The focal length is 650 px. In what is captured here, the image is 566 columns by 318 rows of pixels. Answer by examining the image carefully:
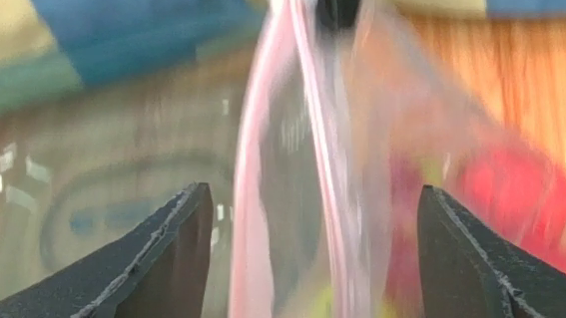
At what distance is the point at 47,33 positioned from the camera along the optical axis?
1.723 feet

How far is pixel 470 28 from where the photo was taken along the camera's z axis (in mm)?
492

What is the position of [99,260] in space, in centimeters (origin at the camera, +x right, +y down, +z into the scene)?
(-2.8, 1.6, 10.4)

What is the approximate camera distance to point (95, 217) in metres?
0.550

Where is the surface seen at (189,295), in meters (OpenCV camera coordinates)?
(-0.018, 0.026, 0.127)

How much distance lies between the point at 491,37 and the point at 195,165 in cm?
25.6

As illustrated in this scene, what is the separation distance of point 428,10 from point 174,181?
0.244 metres

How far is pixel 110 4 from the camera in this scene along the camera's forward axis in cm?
50.6

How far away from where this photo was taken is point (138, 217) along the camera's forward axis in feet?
1.754

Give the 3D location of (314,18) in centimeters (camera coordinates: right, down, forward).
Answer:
(0.9, -3.7, 17.0)

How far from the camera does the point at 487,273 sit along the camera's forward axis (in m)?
0.095

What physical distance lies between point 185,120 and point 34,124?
14.8 cm

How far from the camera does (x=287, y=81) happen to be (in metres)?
0.168

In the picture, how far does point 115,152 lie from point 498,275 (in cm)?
50.7

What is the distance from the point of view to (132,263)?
0.332 feet

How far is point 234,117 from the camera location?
0.541 m
